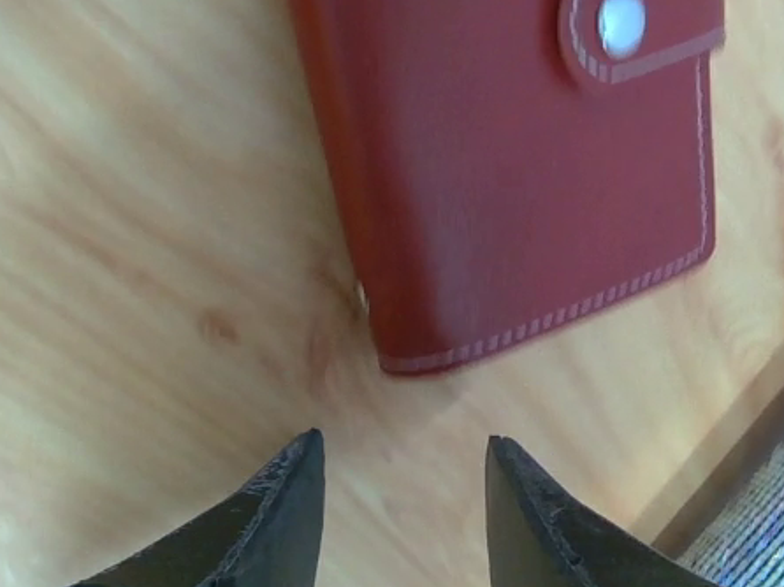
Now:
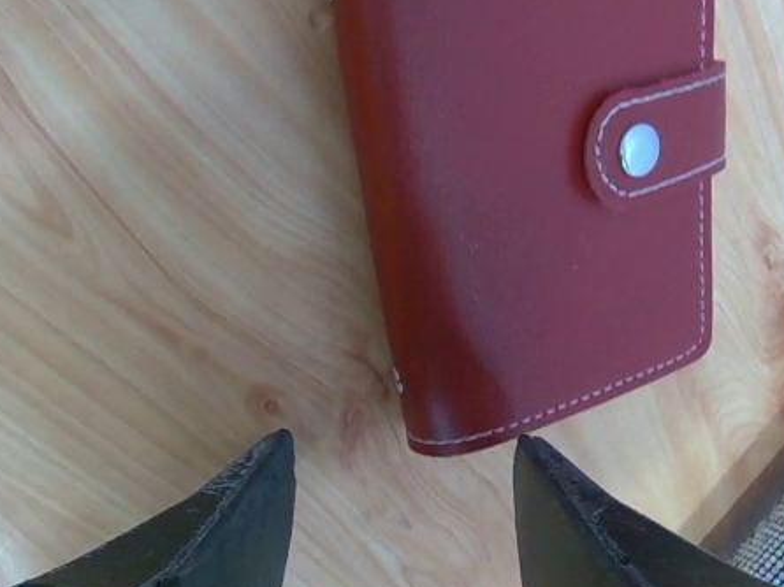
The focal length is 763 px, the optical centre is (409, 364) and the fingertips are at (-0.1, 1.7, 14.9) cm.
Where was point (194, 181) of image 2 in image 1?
[115, 78]
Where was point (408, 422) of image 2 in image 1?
[380, 346]
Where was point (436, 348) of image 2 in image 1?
[405, 264]
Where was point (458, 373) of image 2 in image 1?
[430, 290]
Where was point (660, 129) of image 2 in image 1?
out of view
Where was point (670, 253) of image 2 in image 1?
[663, 143]
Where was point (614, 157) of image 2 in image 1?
[592, 30]
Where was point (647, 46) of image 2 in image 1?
out of view
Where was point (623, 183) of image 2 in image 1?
[603, 63]
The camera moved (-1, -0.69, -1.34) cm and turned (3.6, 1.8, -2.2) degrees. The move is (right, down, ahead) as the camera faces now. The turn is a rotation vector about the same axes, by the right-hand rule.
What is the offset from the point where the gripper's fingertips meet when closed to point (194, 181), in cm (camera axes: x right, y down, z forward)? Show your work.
Match in image 1: (115, 78)
Lens distortion: small
With the camera's turn undone = (115, 78) rotated by (-3.6, -1.8, 2.2) degrees = (104, 117)
Parallax in x = 104 - 194 = -90 px
Pixels from centre = 104 - 409 = -305 px
Depth = (focal length * move right - pixels from centre * move ahead) / parallax = (763 * (-1) - (-305) * (-1.34)) / (-90) = (-763 - 408.7) / (-90) = -1171.7 / (-90) = 13.0 cm
Right of the camera = (x - centre x) * depth / focal length = (194 - 409) * 13.0 / 763 = -3.7 cm
Down from the camera = (y - centre y) * depth / focal length = (181 - 364) * 13.0 / 763 = -3.1 cm
Offset = (right, down, depth) - fingertips = (-3.7, -3.1, 13.0) - (-0.1, 1.7, 14.9) = (-3.6, -4.8, -1.9) cm
Would the fingertips close on that exact spot? no
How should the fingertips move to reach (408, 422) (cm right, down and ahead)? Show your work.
Match in image 1: (380, 346)
Lens distortion: small
With the camera's turn undone = (380, 346) rotated by (-3.6, -1.8, 2.2) degrees = (356, 392)
Parallax in x = 356 - 408 = -52 px
Pixels from centre = 356 - 409 = -53 px
Depth = (focal length * move right - pixels from centre * move ahead) / parallax = (763 * (-1) - (-53) * (-1.34)) / (-52) = (-763 - 71.02) / (-52) = -834.02 / (-52) = 16.0 cm
Right of the camera = (x - centre x) * depth / focal length = (408 - 409) * 16.0 / 763 = 0.0 cm
Down from the camera = (y - centre y) * depth / focal length = (422 - 364) * 16.0 / 763 = 1.2 cm
Offset = (right, down, depth) - fingertips = (0.0, 1.2, 16.0) - (-0.1, 1.7, 14.9) = (0.1, -0.5, 1.1) cm
Would the fingertips close on that exact spot? maybe
